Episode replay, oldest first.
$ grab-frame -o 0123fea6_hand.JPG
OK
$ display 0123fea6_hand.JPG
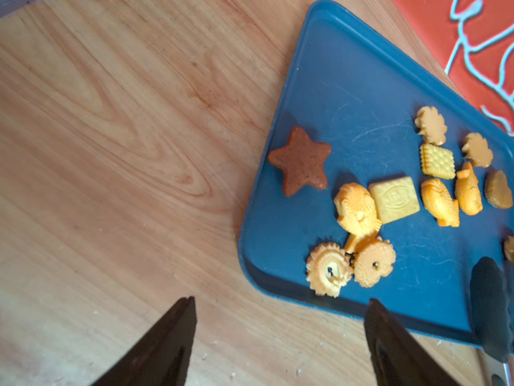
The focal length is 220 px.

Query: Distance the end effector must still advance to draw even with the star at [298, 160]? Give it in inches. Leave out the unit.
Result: 3.7
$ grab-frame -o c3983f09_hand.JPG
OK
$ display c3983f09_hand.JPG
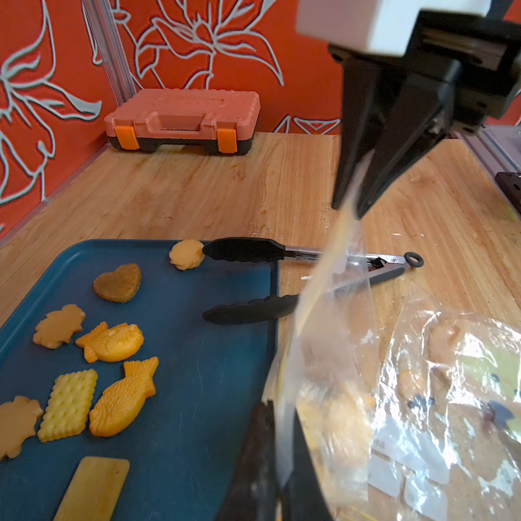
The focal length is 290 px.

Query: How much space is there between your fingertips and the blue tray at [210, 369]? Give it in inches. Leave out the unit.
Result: 7.3
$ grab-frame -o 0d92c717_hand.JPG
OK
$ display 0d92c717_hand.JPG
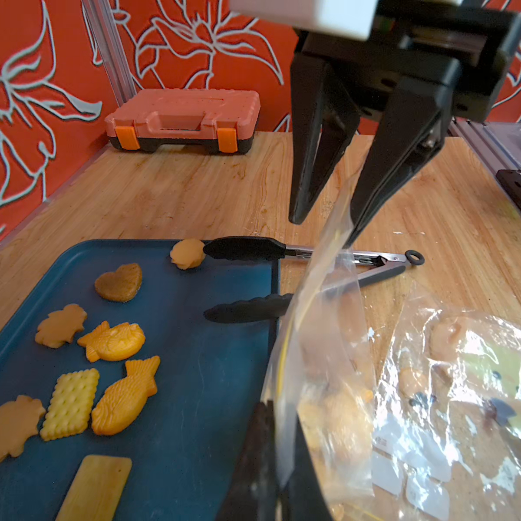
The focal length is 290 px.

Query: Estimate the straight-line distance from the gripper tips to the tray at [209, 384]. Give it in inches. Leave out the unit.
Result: 7.1
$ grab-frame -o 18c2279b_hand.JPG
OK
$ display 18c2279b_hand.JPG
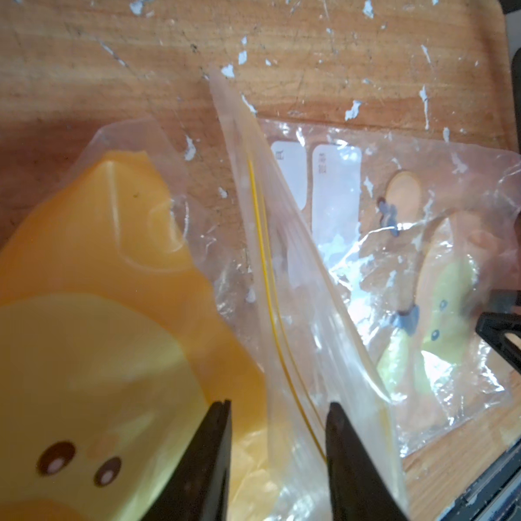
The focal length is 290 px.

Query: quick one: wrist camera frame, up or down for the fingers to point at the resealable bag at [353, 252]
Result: up
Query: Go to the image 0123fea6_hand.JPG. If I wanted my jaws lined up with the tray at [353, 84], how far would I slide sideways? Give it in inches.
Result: 3.0 to the right
